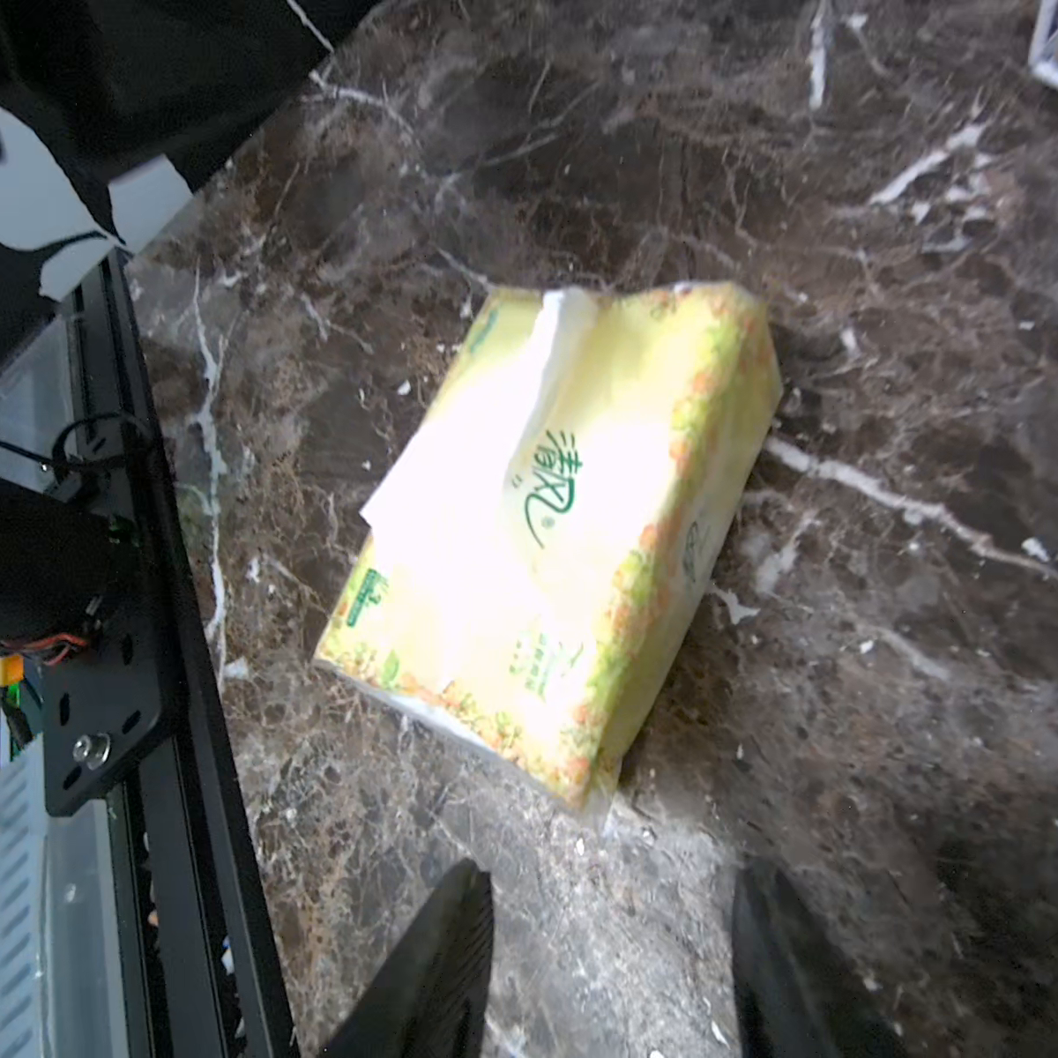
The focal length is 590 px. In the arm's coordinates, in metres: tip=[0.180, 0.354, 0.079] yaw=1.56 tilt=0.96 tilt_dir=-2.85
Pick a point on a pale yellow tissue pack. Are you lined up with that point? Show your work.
Pale yellow tissue pack: at (550, 512)
Going straight down, the gripper lands at: (707, 869)
Offset right in the picture ≈ -0.019 m
Offset up in the picture ≈ 0.071 m
Picture right, in the arm's axes = (cos(yaw), sin(yaw)) = (cos(1.56), sin(1.56)) = (0.011, 1.000)
Picture up, in the arm's axes = (-sin(yaw), cos(yaw)) = (-1.000, 0.011)
Move = offset right × picture right + offset up × picture up = -0.019 × (0.011, 1.000) + 0.071 × (-1.000, 0.011) = (-0.071, -0.018) m
Goal = tip + move = (0.180, 0.354) + (-0.071, -0.018) = (0.109, 0.336) m
Length of the move = √((-0.071)² + (-0.018)²) = 0.073 m
Lined up (within 0.02 m)? 0.073 ≥ 0.02, so no
